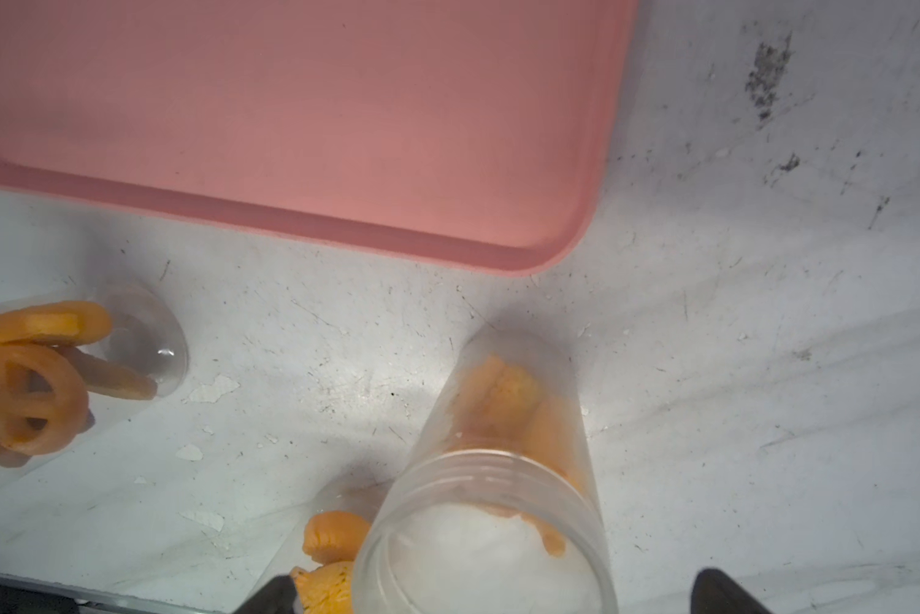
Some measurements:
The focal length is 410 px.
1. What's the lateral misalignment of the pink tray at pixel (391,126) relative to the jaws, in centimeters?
left by 4.5 cm
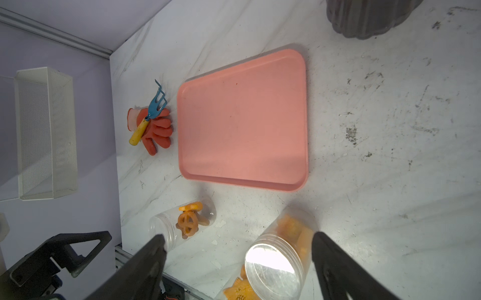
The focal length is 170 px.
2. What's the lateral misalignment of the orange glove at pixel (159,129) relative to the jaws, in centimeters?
left by 21.8 cm
